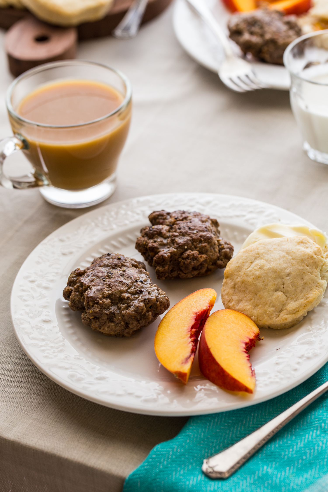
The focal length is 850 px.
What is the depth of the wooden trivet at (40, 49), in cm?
79.8
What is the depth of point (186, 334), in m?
0.518
